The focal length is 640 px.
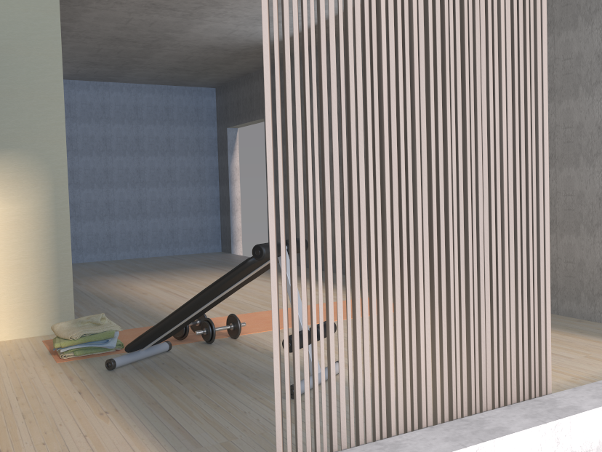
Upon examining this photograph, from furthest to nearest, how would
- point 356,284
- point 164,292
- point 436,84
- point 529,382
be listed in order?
point 164,292
point 529,382
point 436,84
point 356,284

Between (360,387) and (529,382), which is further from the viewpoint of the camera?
(529,382)

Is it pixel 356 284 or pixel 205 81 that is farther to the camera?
pixel 205 81

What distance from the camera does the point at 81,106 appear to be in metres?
9.93

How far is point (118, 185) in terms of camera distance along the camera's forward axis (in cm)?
1023

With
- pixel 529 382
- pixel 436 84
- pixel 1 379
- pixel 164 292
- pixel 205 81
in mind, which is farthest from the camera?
pixel 205 81

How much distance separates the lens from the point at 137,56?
8.26m

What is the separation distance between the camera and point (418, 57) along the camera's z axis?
200cm

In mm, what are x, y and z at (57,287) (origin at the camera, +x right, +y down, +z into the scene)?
(-1805, 452, 4863)

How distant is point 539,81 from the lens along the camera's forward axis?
87.5 inches

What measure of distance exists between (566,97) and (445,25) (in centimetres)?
308

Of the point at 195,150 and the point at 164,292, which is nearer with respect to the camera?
the point at 164,292

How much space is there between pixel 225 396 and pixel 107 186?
7541 millimetres

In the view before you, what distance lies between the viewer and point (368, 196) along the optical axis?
1913mm

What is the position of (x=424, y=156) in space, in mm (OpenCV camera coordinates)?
(384, -218, 1993)

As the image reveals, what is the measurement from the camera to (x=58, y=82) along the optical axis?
482cm

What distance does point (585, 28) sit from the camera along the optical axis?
4.50 metres

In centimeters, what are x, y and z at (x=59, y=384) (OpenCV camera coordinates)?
(-131, 86, 356)

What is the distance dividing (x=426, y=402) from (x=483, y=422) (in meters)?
0.19

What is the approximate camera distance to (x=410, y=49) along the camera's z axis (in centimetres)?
199

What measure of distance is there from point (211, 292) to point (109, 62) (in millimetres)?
6105

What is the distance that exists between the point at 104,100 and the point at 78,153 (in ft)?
3.00

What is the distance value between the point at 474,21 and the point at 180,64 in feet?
23.8
